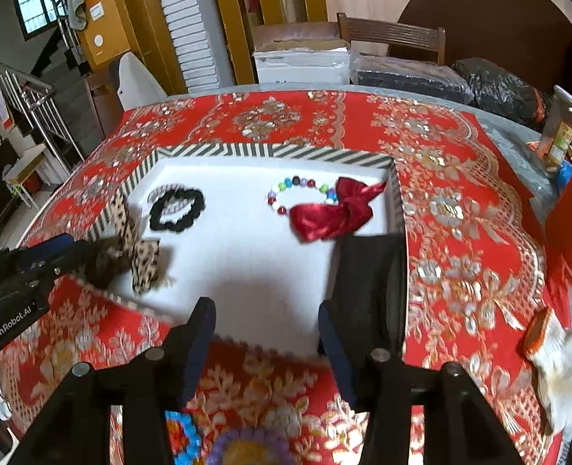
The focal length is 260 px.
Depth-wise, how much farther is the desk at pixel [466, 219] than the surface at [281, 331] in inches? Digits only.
2.2
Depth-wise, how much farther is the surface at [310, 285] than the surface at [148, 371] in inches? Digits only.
6.2
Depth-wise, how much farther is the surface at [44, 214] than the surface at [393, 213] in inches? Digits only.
4.2
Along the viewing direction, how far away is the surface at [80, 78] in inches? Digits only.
83.6
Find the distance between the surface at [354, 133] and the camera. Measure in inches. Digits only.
15.0
